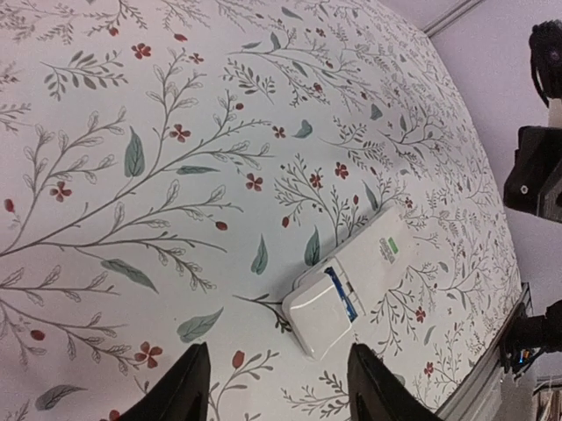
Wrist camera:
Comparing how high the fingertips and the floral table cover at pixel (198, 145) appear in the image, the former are lower.
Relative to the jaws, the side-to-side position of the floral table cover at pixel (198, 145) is 6 centimetres to the left.
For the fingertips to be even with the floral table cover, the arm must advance 13 centimetres.
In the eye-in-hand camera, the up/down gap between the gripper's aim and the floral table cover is 4 centimetres up.
